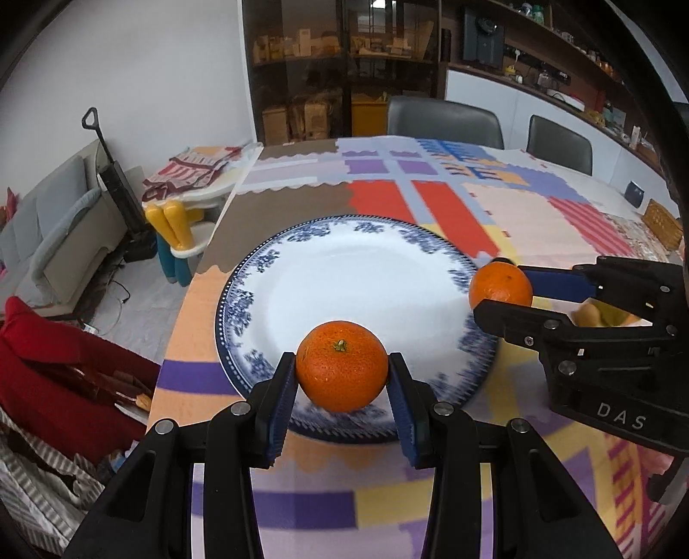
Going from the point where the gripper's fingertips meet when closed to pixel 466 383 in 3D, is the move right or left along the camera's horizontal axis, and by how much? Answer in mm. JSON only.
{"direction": "right", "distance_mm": 78}

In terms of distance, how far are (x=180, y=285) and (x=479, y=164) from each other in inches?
56.44

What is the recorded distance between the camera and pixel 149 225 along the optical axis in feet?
4.672

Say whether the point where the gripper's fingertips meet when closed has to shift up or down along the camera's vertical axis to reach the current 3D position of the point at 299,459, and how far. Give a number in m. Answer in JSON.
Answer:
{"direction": "down", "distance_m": 0.063}

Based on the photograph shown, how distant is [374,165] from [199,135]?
1.398 meters

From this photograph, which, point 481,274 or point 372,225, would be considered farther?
point 372,225

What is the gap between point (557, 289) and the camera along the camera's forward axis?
0.391 feet

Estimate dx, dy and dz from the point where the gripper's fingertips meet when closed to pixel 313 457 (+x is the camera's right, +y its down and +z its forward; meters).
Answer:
(-0.016, 0.062, 0.003)

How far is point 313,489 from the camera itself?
0.120m

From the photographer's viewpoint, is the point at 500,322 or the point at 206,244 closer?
the point at 500,322

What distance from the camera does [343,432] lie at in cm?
12.9

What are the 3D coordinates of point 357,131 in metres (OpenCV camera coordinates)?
(0.073, -0.740, 1.052)

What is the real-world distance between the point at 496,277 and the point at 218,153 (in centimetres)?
145.1

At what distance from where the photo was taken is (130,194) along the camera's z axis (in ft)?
4.002

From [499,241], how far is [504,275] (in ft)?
0.584

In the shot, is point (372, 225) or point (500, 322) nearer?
point (500, 322)

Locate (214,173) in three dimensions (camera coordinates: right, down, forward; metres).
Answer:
(-0.580, -0.547, 1.022)

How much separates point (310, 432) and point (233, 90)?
1606 mm

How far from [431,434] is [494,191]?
421 mm

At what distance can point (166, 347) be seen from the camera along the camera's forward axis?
100.9 cm

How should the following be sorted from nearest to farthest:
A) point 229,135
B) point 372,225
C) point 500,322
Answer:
point 500,322 < point 372,225 < point 229,135

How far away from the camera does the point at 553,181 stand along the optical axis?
0.441 metres

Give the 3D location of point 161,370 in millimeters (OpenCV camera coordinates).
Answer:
(-139, 60, 163)

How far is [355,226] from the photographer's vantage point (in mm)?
264

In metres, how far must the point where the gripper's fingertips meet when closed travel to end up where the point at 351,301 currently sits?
0.083

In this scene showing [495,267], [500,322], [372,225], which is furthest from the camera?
[372,225]

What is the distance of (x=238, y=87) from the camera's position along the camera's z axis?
1040 millimetres
